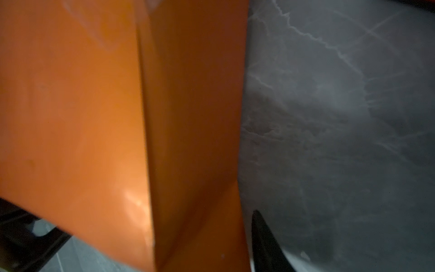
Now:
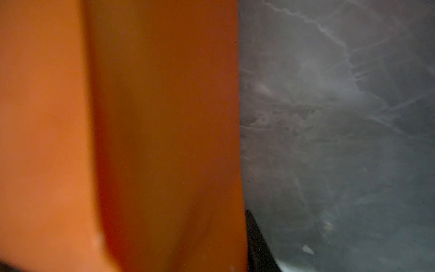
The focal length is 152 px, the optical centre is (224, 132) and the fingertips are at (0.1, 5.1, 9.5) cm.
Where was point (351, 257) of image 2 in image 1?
[345, 269]
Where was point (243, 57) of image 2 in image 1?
[265, 72]
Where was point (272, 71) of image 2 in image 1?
[290, 88]
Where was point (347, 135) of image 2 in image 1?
[354, 156]
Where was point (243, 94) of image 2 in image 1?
[260, 105]
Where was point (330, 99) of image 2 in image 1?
[342, 121]
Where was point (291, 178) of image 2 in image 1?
[296, 188]
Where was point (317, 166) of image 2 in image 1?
[322, 180]
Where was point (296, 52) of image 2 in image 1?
[314, 74]
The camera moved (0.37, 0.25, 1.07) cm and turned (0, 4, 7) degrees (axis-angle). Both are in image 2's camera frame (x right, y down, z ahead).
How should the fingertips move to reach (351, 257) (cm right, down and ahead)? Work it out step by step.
Same point in image 1: (345, 269)
Lens distortion: small
With the camera's turn undone = (345, 269) rotated by (0, -4, -7) degrees = (343, 247)
Shift in y = 247 - 257 = -10 px
Pixels from centre = 247 - 132 = 115 px
Depth = (focal length × move down - pixels from centre × move ahead) / shift = (152 × 0.25 - 115 × 1.07) / (-10) = (38 - 123.05) / (-10) = -85.05 / (-10) = 8.5 cm
Right of the camera ≈ 7.1 cm
Down from the camera ≈ 6.5 cm
Offset = (right, down, depth) - fingertips = (7.1, 6.5, 8.5) - (0.1, 5.1, 9.5) = (7.0, 1.4, -1.0) cm
Between the fingers? no
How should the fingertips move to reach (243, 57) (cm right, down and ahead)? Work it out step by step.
Same point in image 1: (265, 72)
Lens distortion: small
With the camera's turn undone = (265, 72) rotated by (0, -4, -7) degrees = (246, 69)
Shift in y = 69 - 57 = 12 px
Pixels from centre = 69 - 132 = -63 px
Depth = (focal length × move down - pixels from centre × move ahead) / shift = (152 × 0.25 - (-63) × 1.07) / 12 = (38 - (-67.41)) / 12 = 105.41 / 12 = 8.8 cm
Right of the camera ≈ 1.1 cm
Down from the camera ≈ -4.0 cm
Offset = (right, down, depth) - fingertips = (1.1, -4.0, 8.8) - (0.1, 5.1, 9.5) = (1.0, -9.1, -0.7) cm
Between the fingers? no
